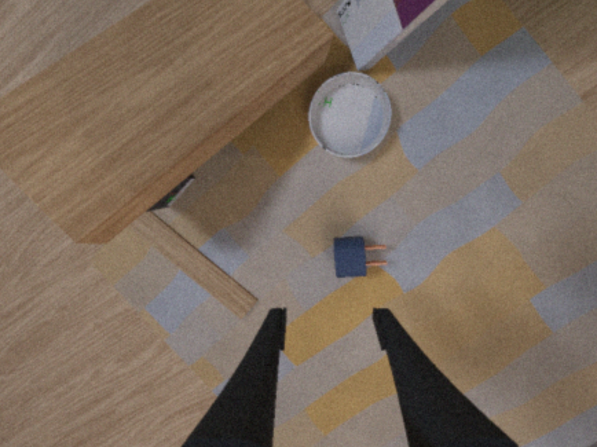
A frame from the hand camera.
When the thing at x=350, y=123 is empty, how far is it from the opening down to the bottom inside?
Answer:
1 centimeter
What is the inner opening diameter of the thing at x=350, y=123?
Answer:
6 centimeters
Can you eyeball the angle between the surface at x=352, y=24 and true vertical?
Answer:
34°
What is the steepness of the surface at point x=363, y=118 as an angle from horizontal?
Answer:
0°
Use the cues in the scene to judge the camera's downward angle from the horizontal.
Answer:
77°
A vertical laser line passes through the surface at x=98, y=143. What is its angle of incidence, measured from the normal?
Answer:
22°
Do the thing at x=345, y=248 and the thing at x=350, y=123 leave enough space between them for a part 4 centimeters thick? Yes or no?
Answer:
Yes
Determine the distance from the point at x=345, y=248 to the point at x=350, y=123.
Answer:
9 centimeters
